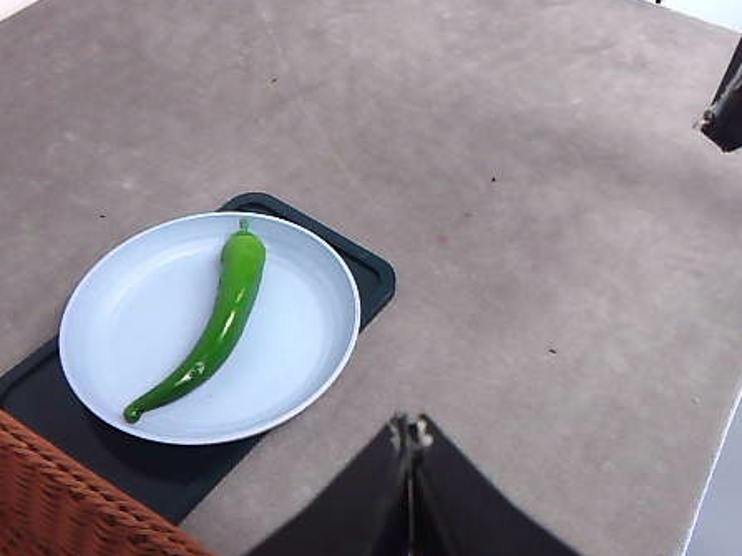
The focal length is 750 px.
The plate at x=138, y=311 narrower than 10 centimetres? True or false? False.
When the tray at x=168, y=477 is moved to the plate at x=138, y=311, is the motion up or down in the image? Up.
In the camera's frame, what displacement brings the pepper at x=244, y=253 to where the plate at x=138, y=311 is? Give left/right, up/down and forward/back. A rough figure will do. 7 centimetres left, 4 centimetres down, 2 centimetres back.
